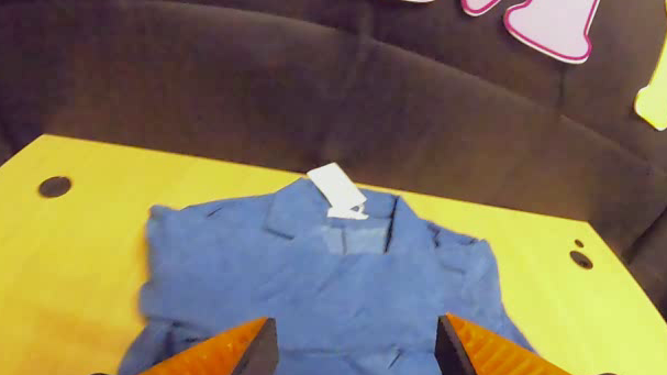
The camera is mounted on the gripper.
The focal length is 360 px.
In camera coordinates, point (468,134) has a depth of 0.531 m.
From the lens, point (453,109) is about 0.505 m away.
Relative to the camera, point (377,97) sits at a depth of 0.497 m.
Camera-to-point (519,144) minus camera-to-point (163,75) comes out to 0.081 m.
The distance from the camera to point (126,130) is 0.507 m.
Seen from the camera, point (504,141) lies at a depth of 0.531 m.
